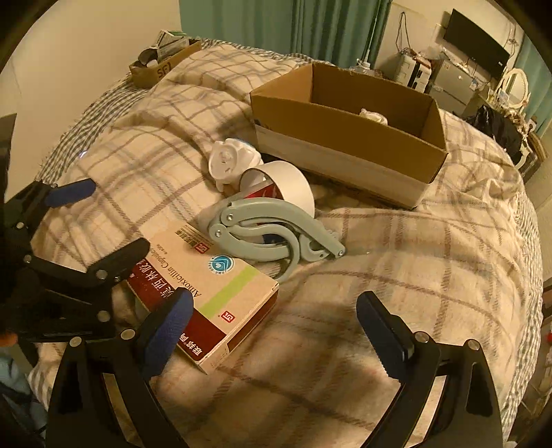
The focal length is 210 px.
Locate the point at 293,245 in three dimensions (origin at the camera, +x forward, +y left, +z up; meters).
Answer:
(0.158, -0.013, -0.011)

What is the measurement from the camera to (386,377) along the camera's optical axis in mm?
86

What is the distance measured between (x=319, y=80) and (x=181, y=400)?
442 millimetres

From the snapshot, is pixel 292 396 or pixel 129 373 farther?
pixel 292 396

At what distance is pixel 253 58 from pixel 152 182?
15.52 inches

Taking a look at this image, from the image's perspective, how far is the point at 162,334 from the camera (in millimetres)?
71

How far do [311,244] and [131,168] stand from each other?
0.191 meters

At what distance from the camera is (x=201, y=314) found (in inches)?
4.46

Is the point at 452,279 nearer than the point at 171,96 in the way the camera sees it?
Yes

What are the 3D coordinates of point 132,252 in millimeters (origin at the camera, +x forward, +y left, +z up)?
(123, 99, -15)

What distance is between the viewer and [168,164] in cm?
19.4

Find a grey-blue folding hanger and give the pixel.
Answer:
(270, 210)

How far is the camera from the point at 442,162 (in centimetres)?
14.7

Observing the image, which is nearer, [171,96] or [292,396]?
[292,396]

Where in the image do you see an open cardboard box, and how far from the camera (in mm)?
[348,134], 182 mm

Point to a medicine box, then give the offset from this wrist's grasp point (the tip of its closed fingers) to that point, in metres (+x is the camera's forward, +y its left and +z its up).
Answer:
(207, 286), offset (-0.002, 0.045, 0.001)

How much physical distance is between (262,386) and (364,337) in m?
0.065

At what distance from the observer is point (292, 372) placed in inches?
3.99

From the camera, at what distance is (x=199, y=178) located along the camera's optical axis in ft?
0.673

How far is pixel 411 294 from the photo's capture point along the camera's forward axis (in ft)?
0.372
